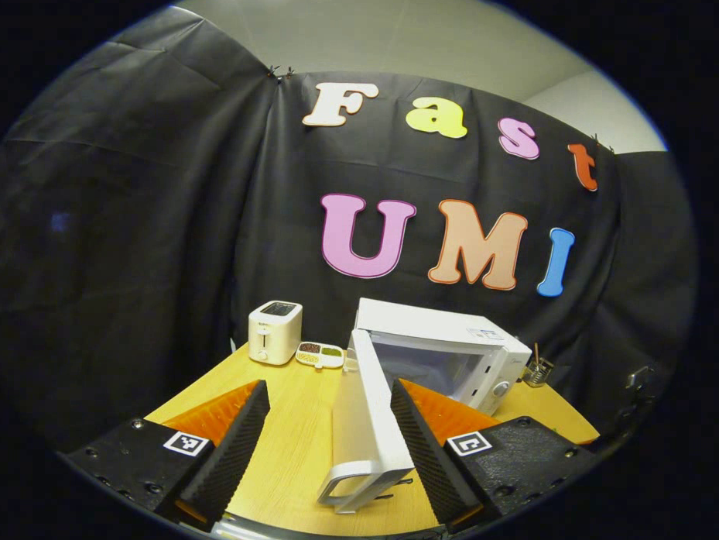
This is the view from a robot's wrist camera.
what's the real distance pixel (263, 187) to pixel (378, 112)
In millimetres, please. 549 mm
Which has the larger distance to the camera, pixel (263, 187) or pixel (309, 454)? Pixel (263, 187)
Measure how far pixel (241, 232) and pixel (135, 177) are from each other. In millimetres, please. 443 mm
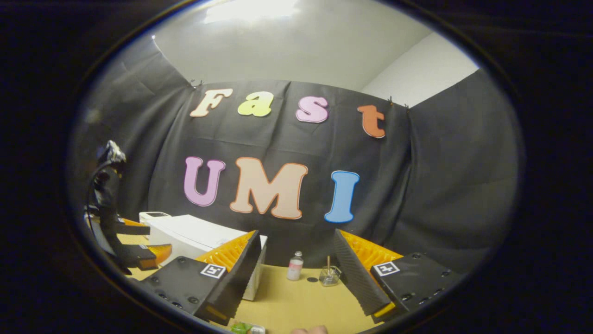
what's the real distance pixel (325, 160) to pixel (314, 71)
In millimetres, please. 1638 mm
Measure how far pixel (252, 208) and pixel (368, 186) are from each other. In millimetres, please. 629 mm
